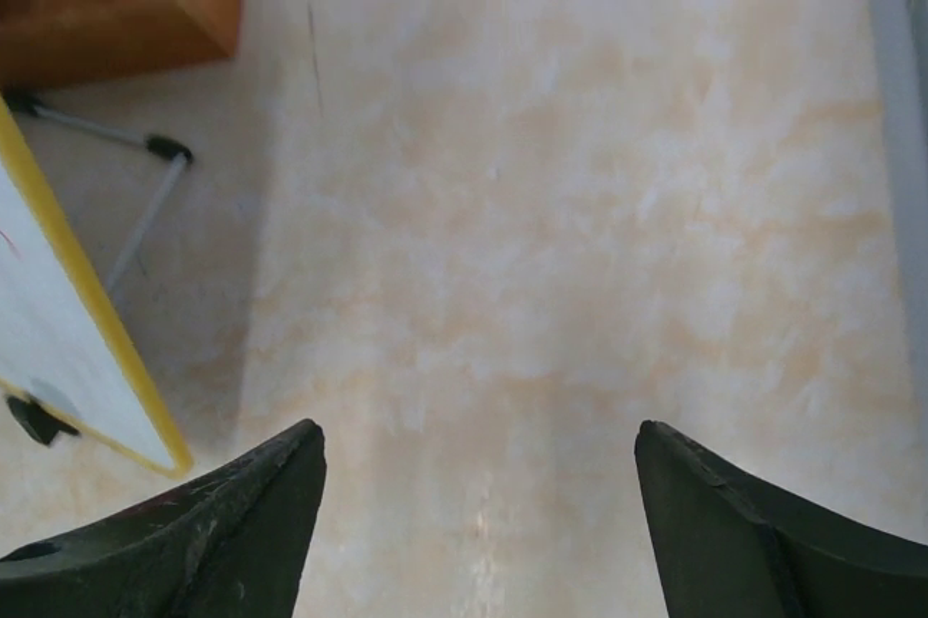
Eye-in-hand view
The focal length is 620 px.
Q: Robot self-check: advance 100 mm in gripper direction; still short of the board at 0,297? Answer yes or no.
A: No
Q: Would the gripper have to move left or right to meet the board at 0,297?
A: Left
